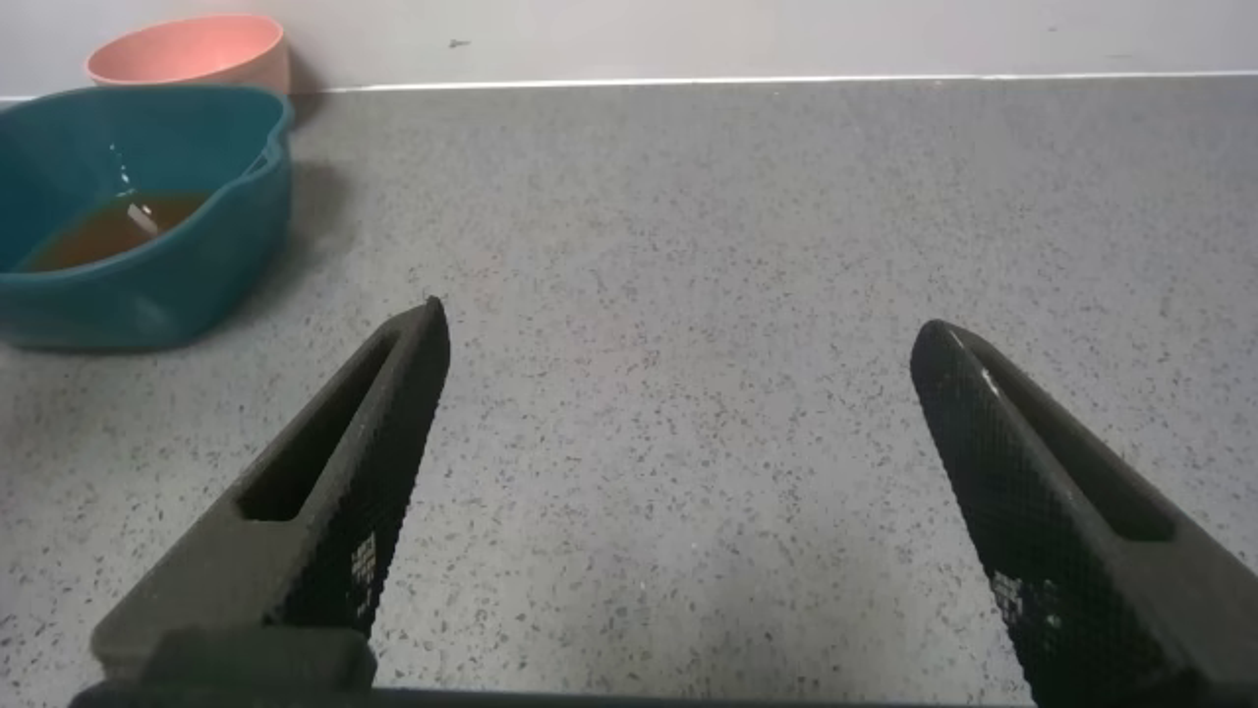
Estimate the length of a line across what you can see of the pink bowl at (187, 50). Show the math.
Actual size ≈ 15.4 cm
Edge pixels: (103, 46), (288, 54)
Size in the image = √((288 - 103)² + (54 - 46)²) = 185 px
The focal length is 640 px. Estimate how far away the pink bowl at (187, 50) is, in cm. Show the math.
Distance = focal length · actual size / size in the image = 640 · 15.4 / 185 = 53.3 cm
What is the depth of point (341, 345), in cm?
37.3
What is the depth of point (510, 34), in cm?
59.3
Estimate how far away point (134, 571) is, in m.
0.273
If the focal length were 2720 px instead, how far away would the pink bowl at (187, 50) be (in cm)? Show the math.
Distance = focal length · actual size / size in the image = 2720 · 15.4 / 185 = 226.4 cm
